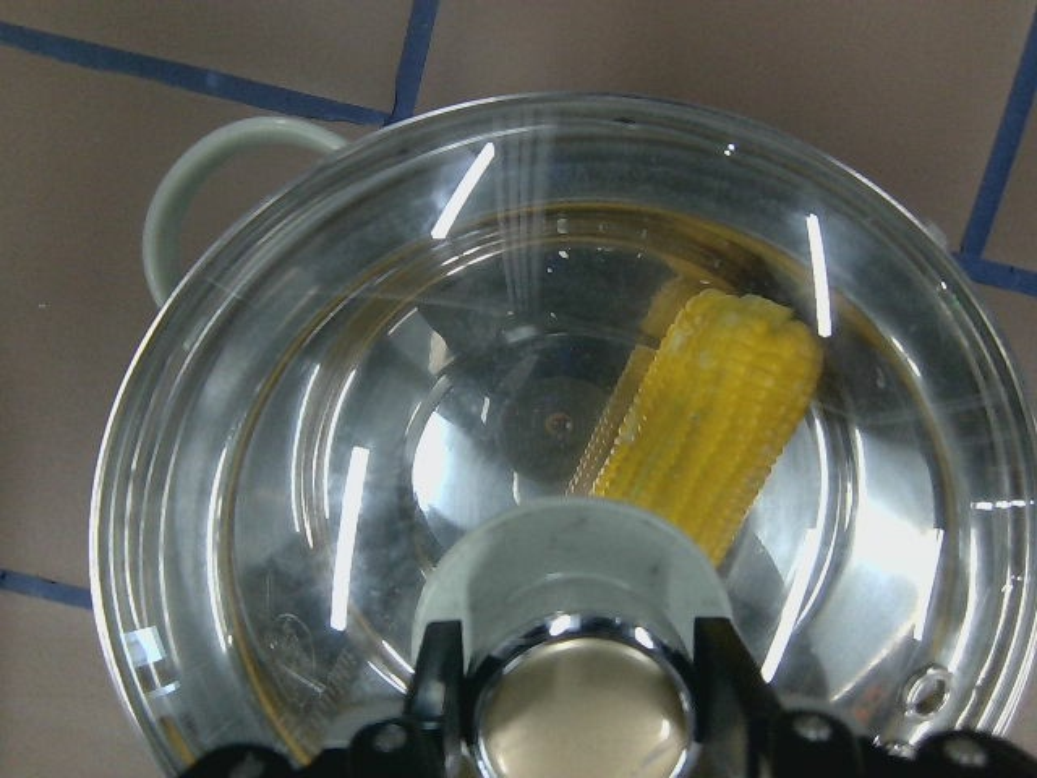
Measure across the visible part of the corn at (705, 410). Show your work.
True size ≈ 5.0 cm
Endpoints: (644, 376), (781, 453)
Size in the image = √((781 - 644)² + (453 - 376)²) = 157 px
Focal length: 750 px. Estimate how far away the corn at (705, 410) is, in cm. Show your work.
Distance from the camera = focal length × true size / size in the image = 750 × 5.0 / 157 = 23.9 cm
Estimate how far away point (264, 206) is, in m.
0.20
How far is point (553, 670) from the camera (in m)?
0.14
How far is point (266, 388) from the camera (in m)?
0.23
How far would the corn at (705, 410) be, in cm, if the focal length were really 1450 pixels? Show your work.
Distance from the camera = focal length × true size / size in the image = 1450 × 5.0 / 157 = 46.2 cm
